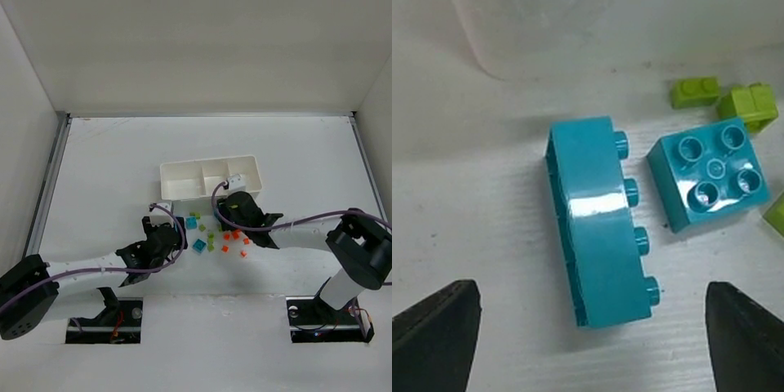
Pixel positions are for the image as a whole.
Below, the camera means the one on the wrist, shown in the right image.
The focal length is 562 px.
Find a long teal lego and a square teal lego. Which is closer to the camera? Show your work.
Long teal lego: at (597, 222), depth ≈ 16.8 cm
Square teal lego: at (712, 175), depth ≈ 19.0 cm
Depths: 16.8 < 19.0
Closer: long teal lego
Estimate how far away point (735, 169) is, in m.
0.192
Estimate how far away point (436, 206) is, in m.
0.191
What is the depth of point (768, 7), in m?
0.185
